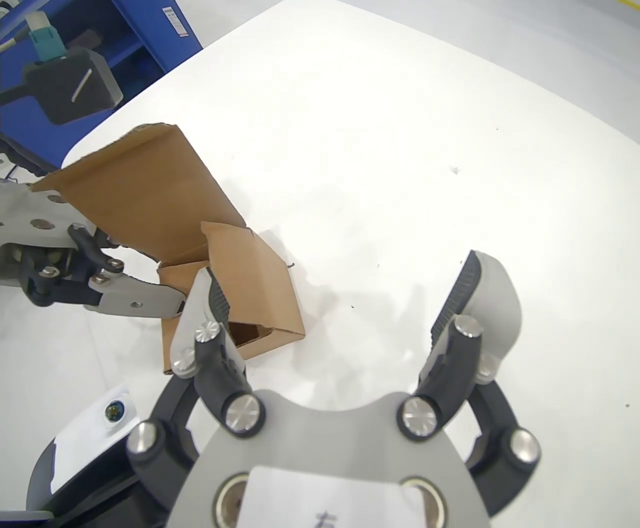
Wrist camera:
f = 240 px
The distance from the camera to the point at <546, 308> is 204 millimetres.
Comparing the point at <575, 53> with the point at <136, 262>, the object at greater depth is the point at <575, 53>.
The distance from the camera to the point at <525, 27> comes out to 1401 millimetres.
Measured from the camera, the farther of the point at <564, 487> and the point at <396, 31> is the point at <396, 31>.
